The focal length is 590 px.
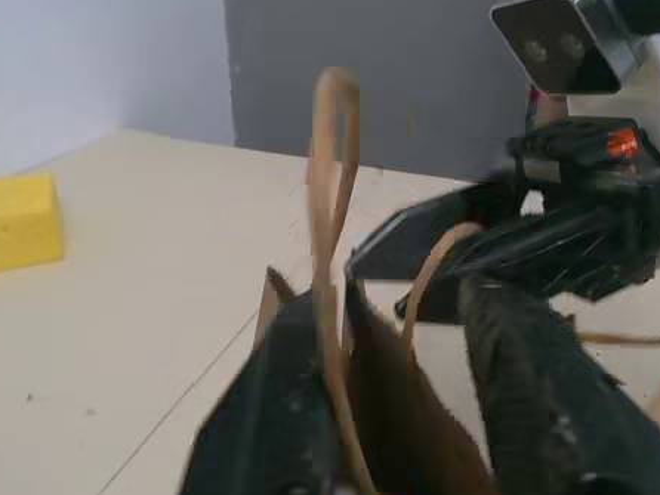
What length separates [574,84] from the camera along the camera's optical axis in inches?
7.29

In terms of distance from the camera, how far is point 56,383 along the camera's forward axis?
384mm

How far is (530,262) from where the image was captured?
7.12 inches

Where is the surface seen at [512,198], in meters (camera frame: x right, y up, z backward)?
(0.069, 0.018, -0.218)

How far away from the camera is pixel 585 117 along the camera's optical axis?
204 millimetres

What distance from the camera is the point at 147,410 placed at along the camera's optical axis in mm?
360

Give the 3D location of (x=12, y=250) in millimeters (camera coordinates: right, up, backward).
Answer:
(-264, -3, -502)

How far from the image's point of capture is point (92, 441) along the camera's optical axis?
34.0cm

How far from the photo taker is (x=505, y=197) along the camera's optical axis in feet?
0.717

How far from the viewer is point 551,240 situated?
0.182m

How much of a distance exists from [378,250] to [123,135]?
0.703 m

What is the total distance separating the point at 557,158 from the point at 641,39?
0.043 m

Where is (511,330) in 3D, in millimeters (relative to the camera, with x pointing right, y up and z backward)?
(25, -11, -79)

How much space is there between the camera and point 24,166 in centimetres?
70.8

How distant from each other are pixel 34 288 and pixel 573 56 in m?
0.446
